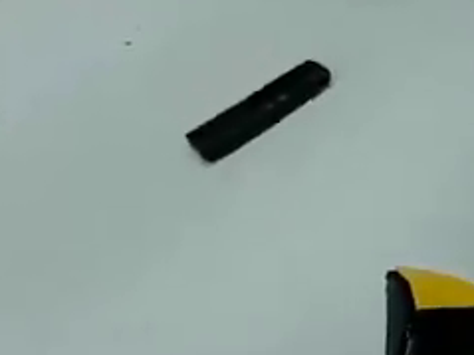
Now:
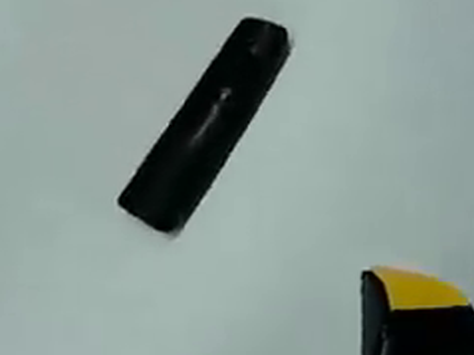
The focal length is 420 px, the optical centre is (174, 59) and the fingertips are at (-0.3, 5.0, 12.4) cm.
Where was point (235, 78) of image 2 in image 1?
[292, 90]
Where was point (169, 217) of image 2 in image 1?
[216, 152]
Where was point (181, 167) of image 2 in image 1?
[236, 127]
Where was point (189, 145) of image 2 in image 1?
[248, 119]
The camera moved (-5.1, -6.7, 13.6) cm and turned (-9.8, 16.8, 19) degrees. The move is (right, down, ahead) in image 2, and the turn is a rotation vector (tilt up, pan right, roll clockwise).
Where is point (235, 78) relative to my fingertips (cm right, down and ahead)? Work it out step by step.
In image 1: (292, 90)
Lens distortion: small
Corrected for the turn = (292, 90) rotated by (9.8, -16.8, -19) degrees = (160, 0)
Shift in y = 0 − 78 = -78 px
Pixels from centre = 0 − 59 = -59 px
Depth = (focal length × move down − pixels from centre × move ahead) ÷ shift = (420 × (-6.7) − (-59) × 13.6) ÷ (-78) = (-2814 − (-802.4)) ÷ (-78) = -2011.6 ÷ (-78) = 25.8 cm
Right of the camera = (x − centre x) × depth ÷ focal length = (235 − 174) × 25.8 ÷ 420 = 3.7 cm
Down from the camera = (y − centre y) × depth ÷ focal length = (78 − 59) × 25.8 ÷ 420 = 1.2 cm
From the fingertips = (right, down, depth) − fingertips = (3.7, 1.2, 25.8) − (-0.3, 5.0, 12.4) = (4.0, -3.8, 13.4) cm
Would the fingertips close on that exact spot? no
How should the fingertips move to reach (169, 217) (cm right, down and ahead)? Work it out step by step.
In image 1: (216, 152)
Lens distortion: small
Corrected for the turn = (216, 152) rotated by (9.8, -16.8, -19) degrees = (110, 82)
Shift in y = 82 − 217 = -135 px
Pixels from centre = 82 − 59 = 23 px
Depth = (focal length × move down − pixels from centre × move ahead) ÷ shift = (420 × (-6.7) − 23 × 13.6) ÷ (-135) = (-2814 − 312.8) ÷ (-135) = -3126.8 ÷ (-135) = 23.2 cm
Right of the camera ≈ -0.3 cm
Down from the camera ≈ 9.1 cm
From the fingertips = (right, down, depth) − fingertips = (-0.3, 9.1, 23.2) − (-0.3, 5.0, 12.4) = (0.0, 4.1, 10.8) cm
Would the fingertips close on that exact spot? no
